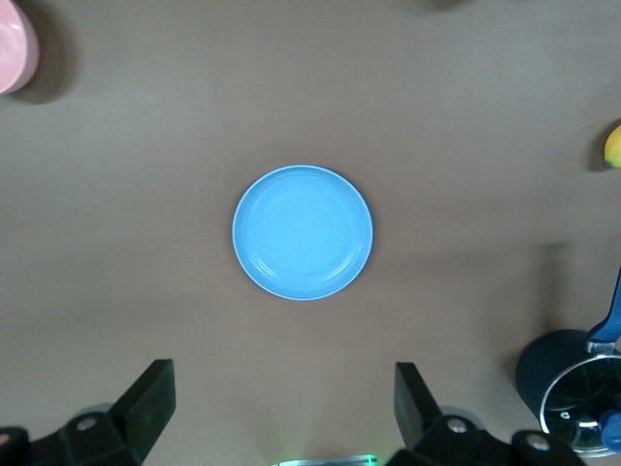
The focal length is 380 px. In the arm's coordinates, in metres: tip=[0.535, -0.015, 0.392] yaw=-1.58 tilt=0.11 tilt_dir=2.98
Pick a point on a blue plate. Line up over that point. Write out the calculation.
Blue plate: at (302, 231)
Spot straight below the gripper: (307, 214)
Gap right in the picture ≈ -0.008 m
Gap up in the picture ≈ -0.025 m
Picture right, in the arm's axes = (cos(yaw), sin(yaw)) = (cos(-1.58), sin(-1.58)) = (-0.009, -1.000)
Picture up, in the arm's axes = (-sin(yaw), cos(yaw)) = (1.000, -0.009)
Move = gap right × picture right + gap up × picture up = -0.008 × (-0.009, -1.000) + (-0.025) × (1.000, -0.009) = (-0.025, 0.008) m
New position = tip + move = (0.535, -0.015) + (-0.025, 0.008) = (0.510, -0.007) m
Length of the move = √((-0.025)² + 0.008²) = 0.026 m
Lined up before the move (within 0.02 m)? 0.026 ≥ 0.02, so no
